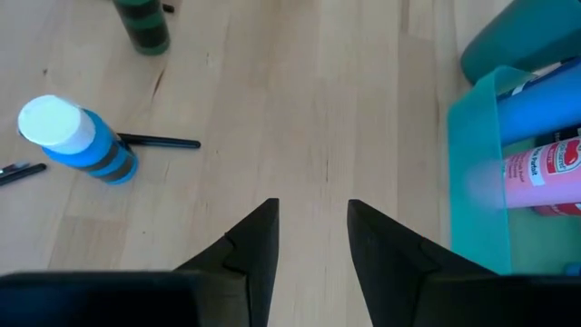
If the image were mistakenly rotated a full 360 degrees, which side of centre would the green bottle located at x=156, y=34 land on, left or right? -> Left
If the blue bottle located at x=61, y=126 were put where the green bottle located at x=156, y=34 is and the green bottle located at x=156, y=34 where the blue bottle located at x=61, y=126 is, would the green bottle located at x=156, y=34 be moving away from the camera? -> No
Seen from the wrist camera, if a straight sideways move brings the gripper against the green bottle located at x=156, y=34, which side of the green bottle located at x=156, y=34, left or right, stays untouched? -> Left
